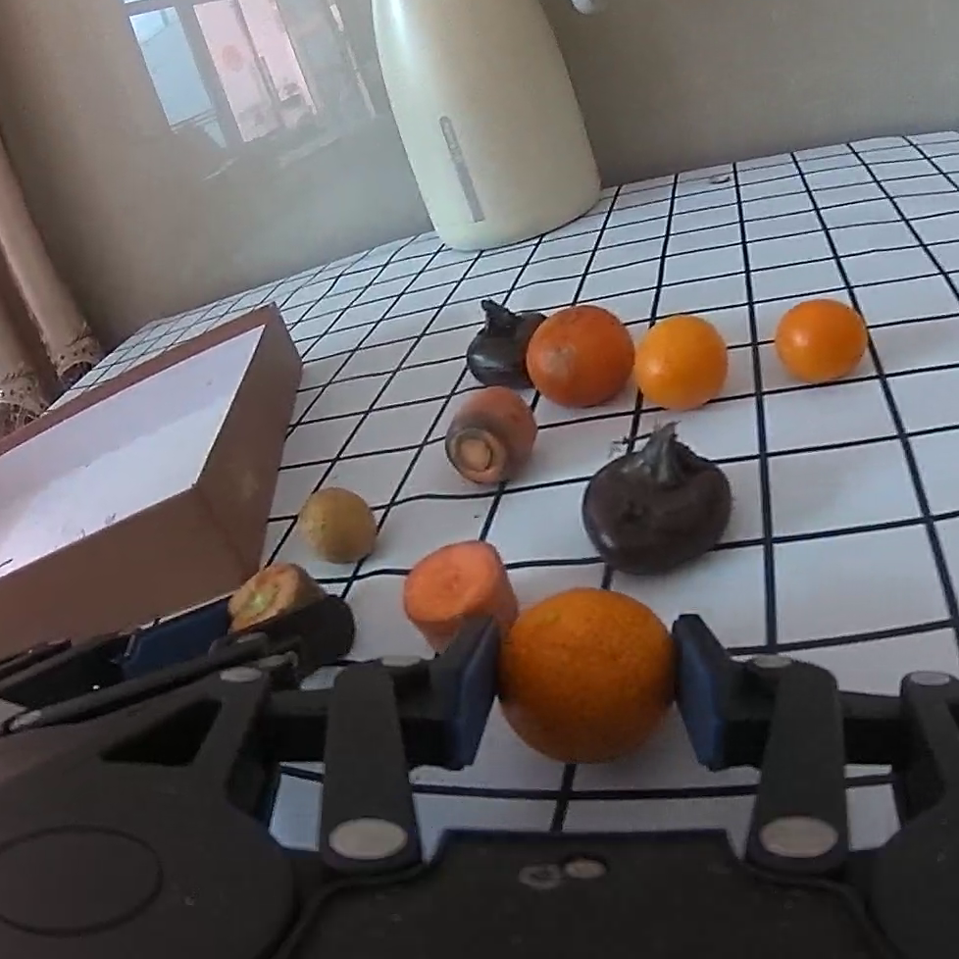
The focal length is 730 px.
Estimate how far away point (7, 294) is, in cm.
64.0
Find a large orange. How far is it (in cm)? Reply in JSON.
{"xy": [587, 672], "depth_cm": 11.9}
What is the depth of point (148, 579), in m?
0.246
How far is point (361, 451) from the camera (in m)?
0.323
